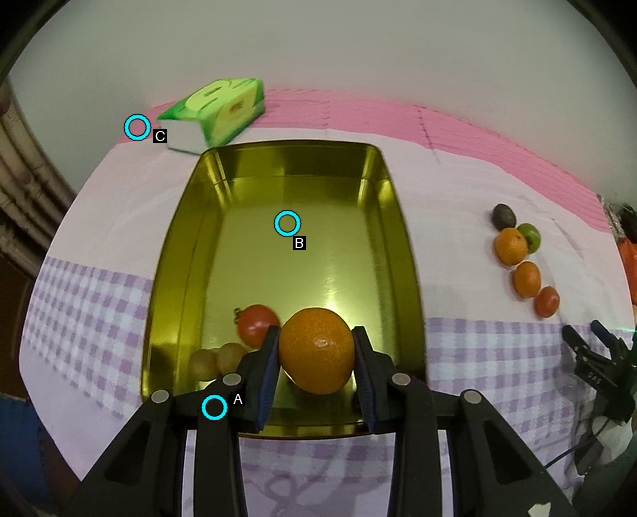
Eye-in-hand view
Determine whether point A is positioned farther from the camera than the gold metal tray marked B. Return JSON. {"answer": false}
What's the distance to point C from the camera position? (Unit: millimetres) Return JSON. {"answer_mm": 334}
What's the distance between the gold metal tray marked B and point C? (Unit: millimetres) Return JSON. {"answer_mm": 431}
